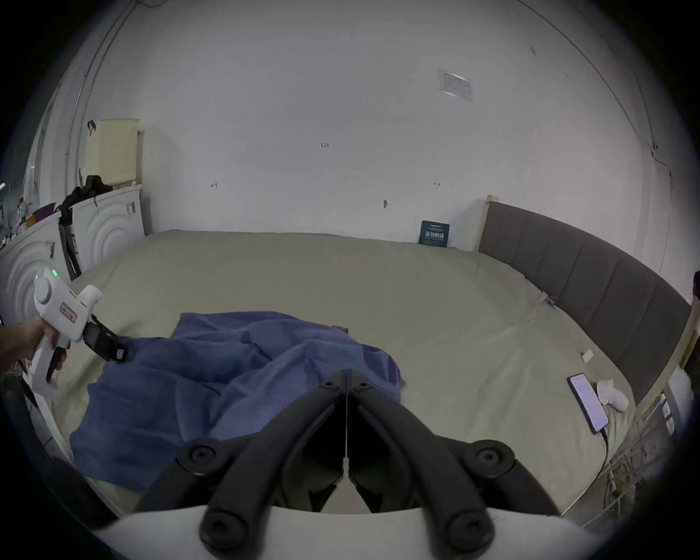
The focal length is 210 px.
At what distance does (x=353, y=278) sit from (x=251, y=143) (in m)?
0.942

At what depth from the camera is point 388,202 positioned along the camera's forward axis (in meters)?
1.031

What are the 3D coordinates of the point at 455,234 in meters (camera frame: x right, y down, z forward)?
(0.624, -0.272, 1.105)

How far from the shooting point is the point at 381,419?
0.064 metres

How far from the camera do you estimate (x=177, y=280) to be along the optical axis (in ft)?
1.552

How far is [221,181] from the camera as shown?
942mm

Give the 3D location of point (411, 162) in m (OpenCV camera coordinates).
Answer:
(0.319, -0.612, 0.935)

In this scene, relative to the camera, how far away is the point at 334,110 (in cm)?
80.9

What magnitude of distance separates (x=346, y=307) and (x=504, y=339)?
37.4 centimetres

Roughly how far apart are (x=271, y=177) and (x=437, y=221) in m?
0.940

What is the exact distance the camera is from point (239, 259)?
64.7 centimetres

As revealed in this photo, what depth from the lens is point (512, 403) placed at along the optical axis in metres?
0.235

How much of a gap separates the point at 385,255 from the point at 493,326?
0.506 m

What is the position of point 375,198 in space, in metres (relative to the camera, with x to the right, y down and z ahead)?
(0.131, -0.428, 1.021)

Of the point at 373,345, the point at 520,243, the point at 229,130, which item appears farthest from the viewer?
the point at 229,130

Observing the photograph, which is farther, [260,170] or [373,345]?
[260,170]

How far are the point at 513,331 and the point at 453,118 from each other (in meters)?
1.100

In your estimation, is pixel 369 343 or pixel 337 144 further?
pixel 337 144

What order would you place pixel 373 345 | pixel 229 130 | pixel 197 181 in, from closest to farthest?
pixel 373 345 → pixel 229 130 → pixel 197 181

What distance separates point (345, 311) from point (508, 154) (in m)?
1.361

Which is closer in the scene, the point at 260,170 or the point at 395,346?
the point at 395,346

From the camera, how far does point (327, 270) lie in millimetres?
624

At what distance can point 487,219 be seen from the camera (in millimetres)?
966
